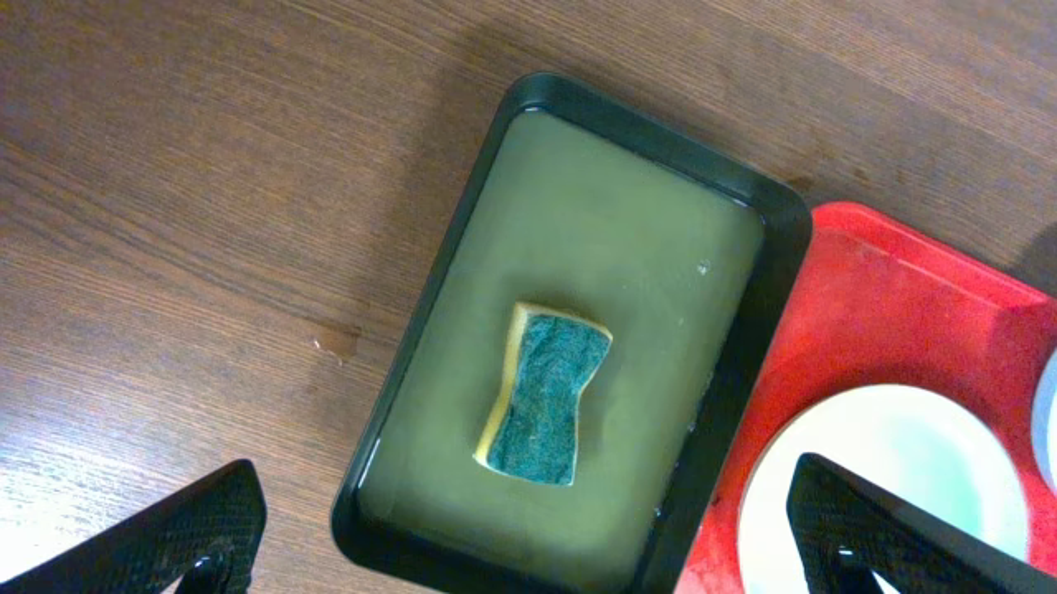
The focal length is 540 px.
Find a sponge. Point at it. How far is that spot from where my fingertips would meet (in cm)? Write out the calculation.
Where the fingertips would meet: at (524, 487), depth ≈ 9.5 cm
Sponge: at (559, 344), depth ≈ 29.0 cm
Forward = object depth - fingertip depth = 29.0 - 9.5 = 19.5 cm
Right of the fingertips ≈ 1.7 cm
Down from the fingertips ≈ -0.9 cm
Straight-line distance = √(forward² + right² + down²) = √(19.5² + 1.7² + (-0.9)²) = 19.6 cm
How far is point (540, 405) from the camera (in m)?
0.290
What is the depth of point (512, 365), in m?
0.298
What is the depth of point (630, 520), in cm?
32.5
